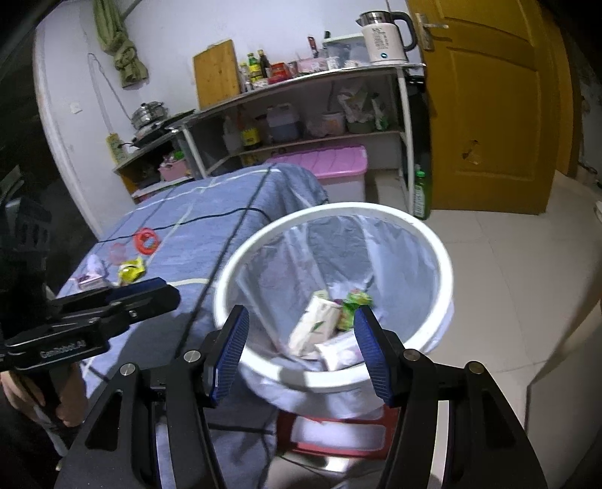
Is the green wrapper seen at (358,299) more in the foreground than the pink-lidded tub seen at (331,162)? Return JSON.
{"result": true}
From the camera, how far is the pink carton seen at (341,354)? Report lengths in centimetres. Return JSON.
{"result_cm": 21.7}
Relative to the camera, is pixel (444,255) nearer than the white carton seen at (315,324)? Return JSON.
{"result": true}
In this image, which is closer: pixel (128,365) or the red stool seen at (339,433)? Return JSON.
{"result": "pixel (128,365)"}
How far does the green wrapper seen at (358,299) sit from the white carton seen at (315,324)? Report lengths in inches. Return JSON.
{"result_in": 2.6}
